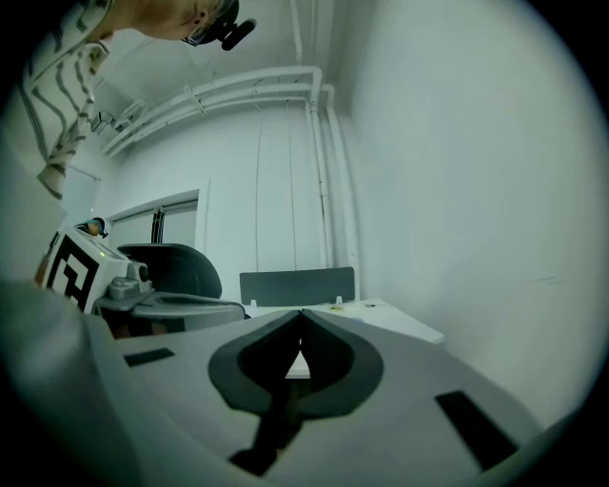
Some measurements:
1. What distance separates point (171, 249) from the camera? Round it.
In camera coordinates, point (171, 249) has a depth of 24 cm.
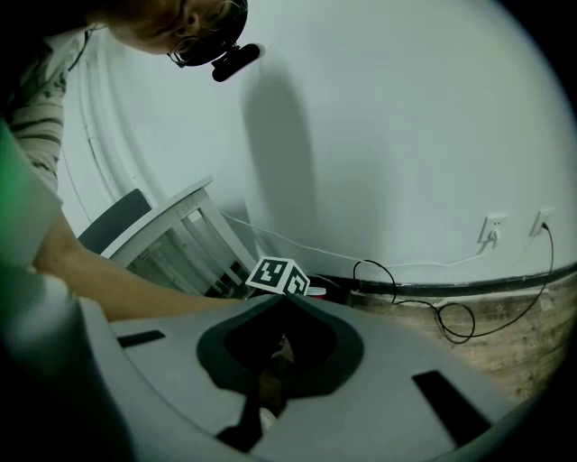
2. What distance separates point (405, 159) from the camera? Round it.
In camera coordinates, point (405, 159) has a depth of 24 cm.
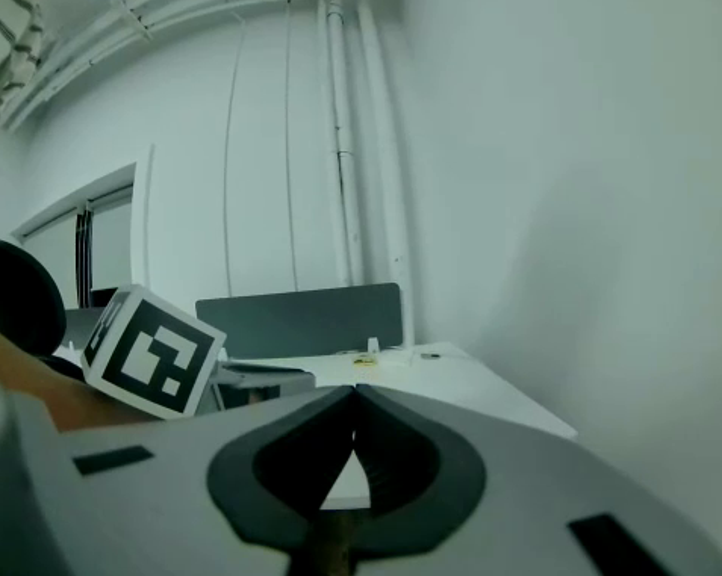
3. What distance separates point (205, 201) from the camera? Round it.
In camera coordinates, point (205, 201) has a depth of 89 cm.
